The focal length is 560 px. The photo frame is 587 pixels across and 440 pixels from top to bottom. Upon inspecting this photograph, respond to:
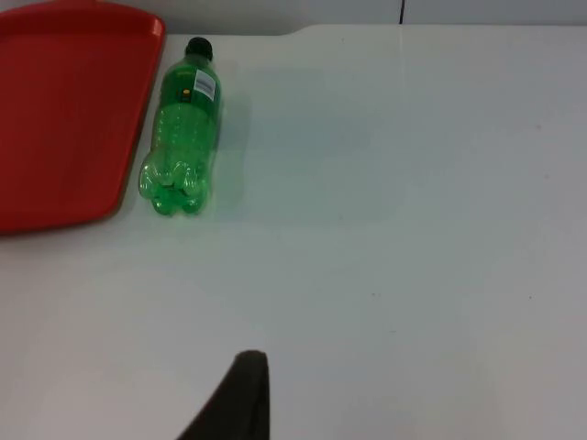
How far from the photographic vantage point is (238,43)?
69.6 centimetres

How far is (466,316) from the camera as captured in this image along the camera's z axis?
1.426 ft

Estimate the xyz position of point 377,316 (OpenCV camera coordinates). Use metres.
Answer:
(0.066, 0.063, 0.438)

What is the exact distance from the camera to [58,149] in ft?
1.886

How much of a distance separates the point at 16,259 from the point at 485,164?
43.8 cm

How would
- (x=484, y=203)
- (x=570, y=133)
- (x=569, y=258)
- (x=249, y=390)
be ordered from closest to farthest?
(x=249, y=390) → (x=569, y=258) → (x=484, y=203) → (x=570, y=133)

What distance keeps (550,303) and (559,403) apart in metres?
0.083

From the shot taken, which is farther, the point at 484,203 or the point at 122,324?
the point at 484,203

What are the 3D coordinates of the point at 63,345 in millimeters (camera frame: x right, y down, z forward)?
(-175, 84, 432)

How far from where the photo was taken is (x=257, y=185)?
536 millimetres

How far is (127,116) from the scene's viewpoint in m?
0.606

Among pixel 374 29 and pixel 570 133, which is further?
pixel 374 29

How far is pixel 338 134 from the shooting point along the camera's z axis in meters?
0.580

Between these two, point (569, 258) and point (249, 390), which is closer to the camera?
point (249, 390)

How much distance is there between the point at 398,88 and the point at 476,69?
0.097m

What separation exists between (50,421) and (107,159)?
26.6 centimetres

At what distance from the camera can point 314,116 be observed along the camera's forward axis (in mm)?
599

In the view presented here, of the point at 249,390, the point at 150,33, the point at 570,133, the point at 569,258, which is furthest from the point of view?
the point at 150,33

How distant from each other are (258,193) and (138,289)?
5.61 inches

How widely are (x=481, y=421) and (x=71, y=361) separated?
0.298 metres

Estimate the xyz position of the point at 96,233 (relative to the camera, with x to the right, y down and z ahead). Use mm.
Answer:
(-175, -3, 504)

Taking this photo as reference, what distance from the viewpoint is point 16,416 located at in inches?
15.60

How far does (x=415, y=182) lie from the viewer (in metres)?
0.531
